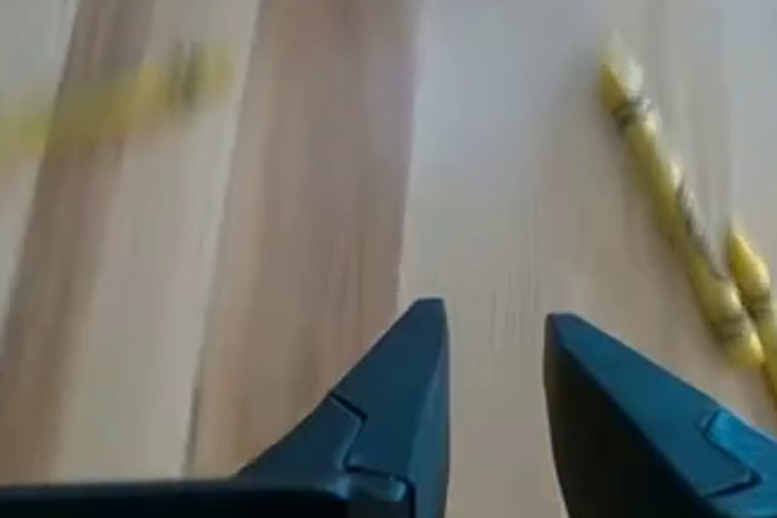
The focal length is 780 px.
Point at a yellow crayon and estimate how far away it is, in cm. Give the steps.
Location: (626, 100)
Opposite edges: (606, 51), (744, 364)
Apparent size = √((744 - 606)² + (364 - 51)²) = 342 px
Real size ≈ 9.0 cm
Distance = focal length × real size / apparent size = 780 × 9.0 / 342 = 20.5 cm
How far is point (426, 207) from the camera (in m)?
0.194
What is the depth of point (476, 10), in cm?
21.2
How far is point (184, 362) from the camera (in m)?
0.176
